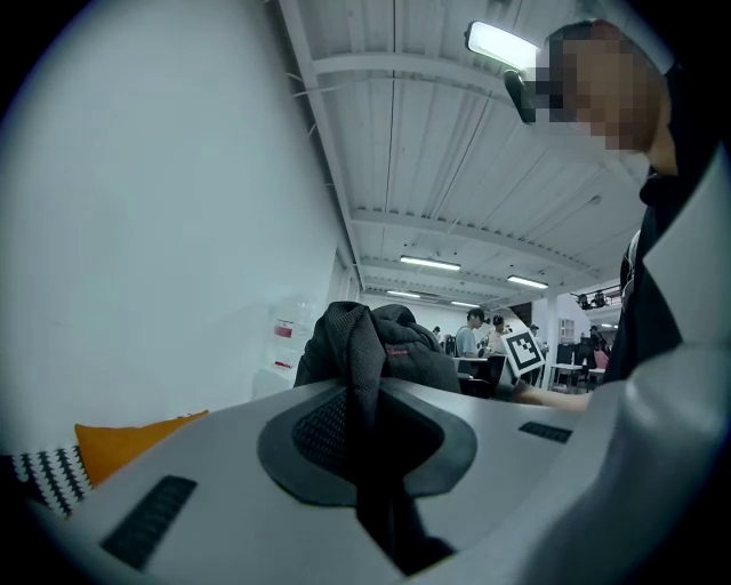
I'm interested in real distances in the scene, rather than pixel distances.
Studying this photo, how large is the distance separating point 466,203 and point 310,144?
6.471 feet

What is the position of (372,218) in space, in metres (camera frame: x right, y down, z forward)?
(0.179, -1.090, 2.450)

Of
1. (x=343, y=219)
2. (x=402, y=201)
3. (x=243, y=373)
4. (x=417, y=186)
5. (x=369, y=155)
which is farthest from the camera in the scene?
(x=343, y=219)

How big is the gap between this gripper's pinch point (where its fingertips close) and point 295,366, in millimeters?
1089

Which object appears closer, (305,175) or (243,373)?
(243,373)

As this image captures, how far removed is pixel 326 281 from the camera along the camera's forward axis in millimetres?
2432

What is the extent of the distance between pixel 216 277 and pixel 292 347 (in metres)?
0.59

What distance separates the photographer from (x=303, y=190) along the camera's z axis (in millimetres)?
1382

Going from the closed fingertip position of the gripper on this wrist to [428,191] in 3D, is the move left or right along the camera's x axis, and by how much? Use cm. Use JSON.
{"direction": "right", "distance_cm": 83.5}

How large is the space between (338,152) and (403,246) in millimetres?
2277

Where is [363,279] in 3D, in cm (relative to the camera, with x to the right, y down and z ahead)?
(7.7, -34.1, 460.6)

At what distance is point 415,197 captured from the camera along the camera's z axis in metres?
2.04

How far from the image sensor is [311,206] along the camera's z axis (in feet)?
5.23

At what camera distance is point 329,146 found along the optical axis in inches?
50.99

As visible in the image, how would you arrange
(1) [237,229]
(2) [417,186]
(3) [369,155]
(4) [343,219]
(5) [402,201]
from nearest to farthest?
(1) [237,229] → (3) [369,155] → (2) [417,186] → (5) [402,201] → (4) [343,219]

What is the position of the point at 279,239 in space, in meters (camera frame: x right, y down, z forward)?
(-0.603, -0.391, 1.183)

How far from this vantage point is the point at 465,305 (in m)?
4.70

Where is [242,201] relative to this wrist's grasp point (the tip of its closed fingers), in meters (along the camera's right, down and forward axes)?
(-0.644, -0.541, 0.655)

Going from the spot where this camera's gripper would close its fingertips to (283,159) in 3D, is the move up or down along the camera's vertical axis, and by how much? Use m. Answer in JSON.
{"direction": "up", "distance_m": 1.005}

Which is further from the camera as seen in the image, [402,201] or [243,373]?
[402,201]

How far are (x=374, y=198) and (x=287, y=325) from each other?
2.04m

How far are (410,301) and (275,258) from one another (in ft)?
14.34

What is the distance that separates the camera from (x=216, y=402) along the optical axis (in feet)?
2.21

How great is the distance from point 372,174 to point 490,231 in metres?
2.03

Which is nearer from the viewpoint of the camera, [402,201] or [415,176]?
[415,176]

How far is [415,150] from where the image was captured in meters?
1.38

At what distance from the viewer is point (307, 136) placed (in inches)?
47.02
